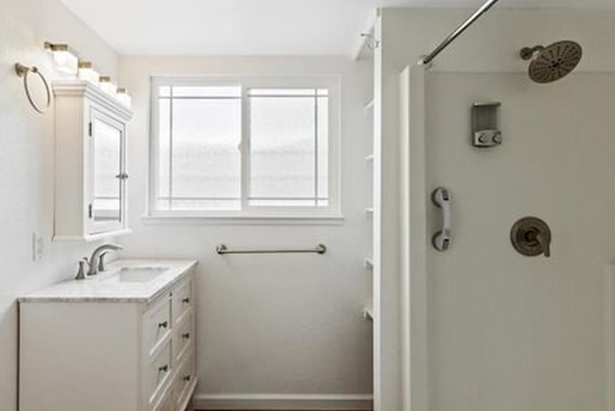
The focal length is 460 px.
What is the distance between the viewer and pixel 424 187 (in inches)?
86.7

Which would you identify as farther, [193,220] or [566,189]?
[193,220]

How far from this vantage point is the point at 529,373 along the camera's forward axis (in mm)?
2354

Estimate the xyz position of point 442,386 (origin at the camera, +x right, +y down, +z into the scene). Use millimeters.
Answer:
(663, 898, 2317)

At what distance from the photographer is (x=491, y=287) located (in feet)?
7.68

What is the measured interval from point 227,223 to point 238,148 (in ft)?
1.70

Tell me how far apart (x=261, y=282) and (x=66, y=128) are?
1497mm

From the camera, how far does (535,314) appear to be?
2356 mm

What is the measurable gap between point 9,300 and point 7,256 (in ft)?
0.56

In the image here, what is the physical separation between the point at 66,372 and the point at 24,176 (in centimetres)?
81

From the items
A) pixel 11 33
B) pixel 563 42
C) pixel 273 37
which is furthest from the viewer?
pixel 273 37

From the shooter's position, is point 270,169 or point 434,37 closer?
point 434,37

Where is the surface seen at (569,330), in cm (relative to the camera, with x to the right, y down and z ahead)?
(129, 62, 236)

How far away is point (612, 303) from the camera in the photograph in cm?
236

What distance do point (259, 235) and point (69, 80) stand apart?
1.46m

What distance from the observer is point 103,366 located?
1778 millimetres

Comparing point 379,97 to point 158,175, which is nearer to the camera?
point 379,97

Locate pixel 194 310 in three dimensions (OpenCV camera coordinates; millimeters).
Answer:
(-729, 674, 2888)

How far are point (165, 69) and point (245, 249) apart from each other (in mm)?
1301

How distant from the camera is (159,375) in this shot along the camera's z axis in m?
2.08

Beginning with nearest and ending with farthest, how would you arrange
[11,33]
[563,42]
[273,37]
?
[11,33] → [563,42] → [273,37]

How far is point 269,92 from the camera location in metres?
3.09

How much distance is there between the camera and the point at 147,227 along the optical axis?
2929mm
